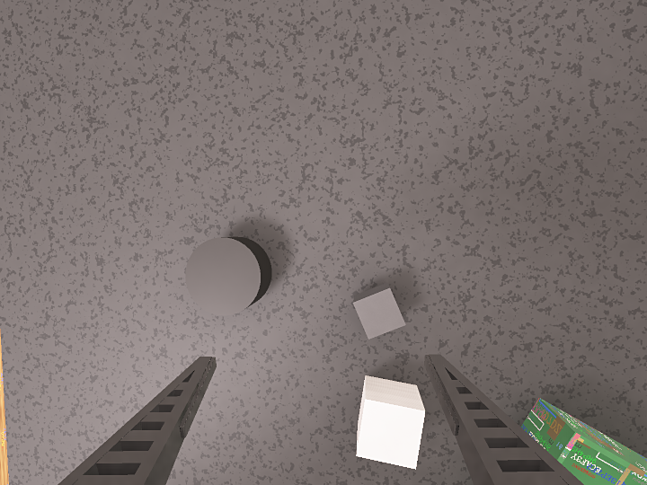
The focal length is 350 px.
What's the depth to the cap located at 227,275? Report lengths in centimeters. 21.2 centimeters
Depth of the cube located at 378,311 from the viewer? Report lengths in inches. 8.0 inches
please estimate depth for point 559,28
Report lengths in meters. 0.209 meters
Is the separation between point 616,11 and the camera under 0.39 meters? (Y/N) Y
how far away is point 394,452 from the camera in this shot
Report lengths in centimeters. 19.5 centimeters
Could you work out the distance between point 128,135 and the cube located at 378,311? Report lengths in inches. 8.1 inches
